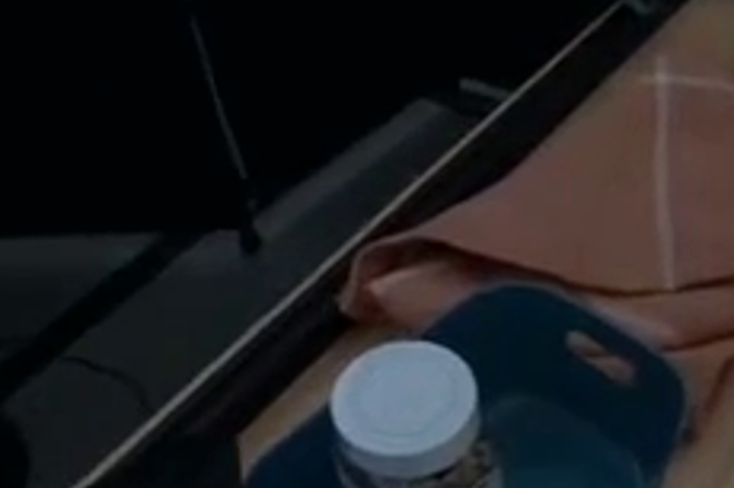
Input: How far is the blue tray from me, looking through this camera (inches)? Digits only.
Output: 16.8
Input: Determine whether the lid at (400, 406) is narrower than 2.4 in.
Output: Yes.
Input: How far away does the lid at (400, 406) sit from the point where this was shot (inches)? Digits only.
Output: 12.3
